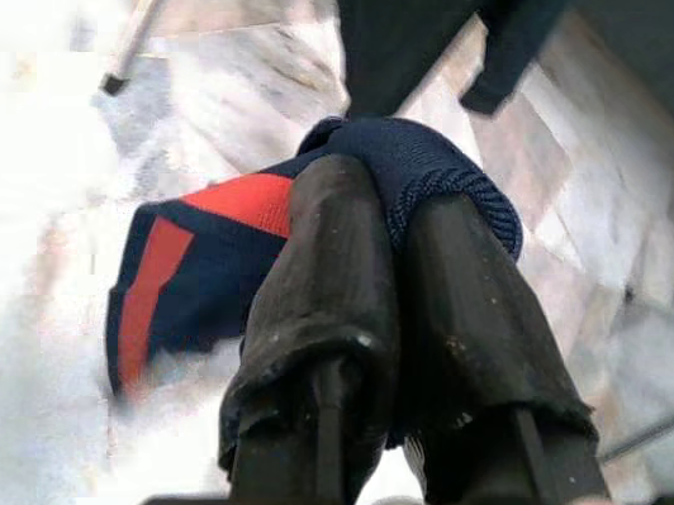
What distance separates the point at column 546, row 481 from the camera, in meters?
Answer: 0.063 m, roughly.
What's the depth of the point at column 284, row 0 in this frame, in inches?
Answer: Its depth is about 40.5 in.
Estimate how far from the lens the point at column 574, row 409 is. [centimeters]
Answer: Estimated at 7.2 cm.
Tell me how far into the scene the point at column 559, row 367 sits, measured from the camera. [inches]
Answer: Its depth is about 2.9 in.
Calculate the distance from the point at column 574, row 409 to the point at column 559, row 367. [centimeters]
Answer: Roughly 0.6 cm.
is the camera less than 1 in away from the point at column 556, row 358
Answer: No.
